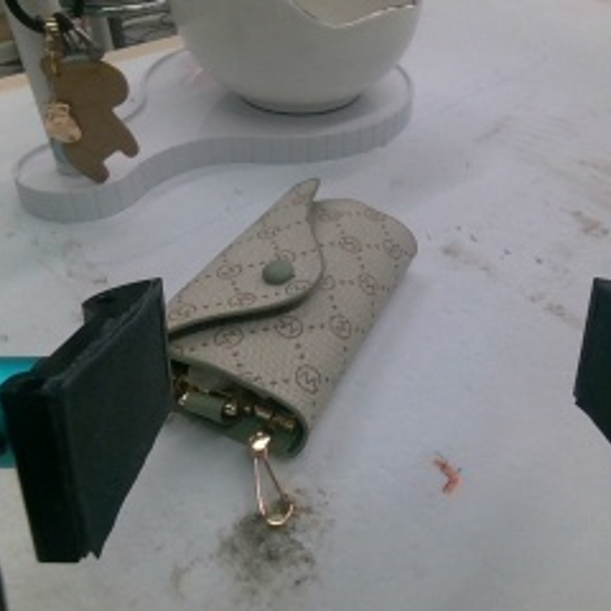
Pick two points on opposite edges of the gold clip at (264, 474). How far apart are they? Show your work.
True size ≈ 2.6 cm
Edge pixels: (250, 438), (283, 523)
Size in pixels = √((283 - 250)² + (523 - 438)²) = 91 px
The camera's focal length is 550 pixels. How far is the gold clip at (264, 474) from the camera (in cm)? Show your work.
Depth = focal length · true size / size in pixels = 550 · 2.6 / 91 = 15.7 cm
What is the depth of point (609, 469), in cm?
16.9
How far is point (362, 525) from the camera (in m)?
0.154
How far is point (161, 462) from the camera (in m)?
0.165
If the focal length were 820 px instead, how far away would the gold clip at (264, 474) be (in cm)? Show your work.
Depth = focal length · true size / size in pixels = 820 · 2.6 / 91 = 23.4 cm
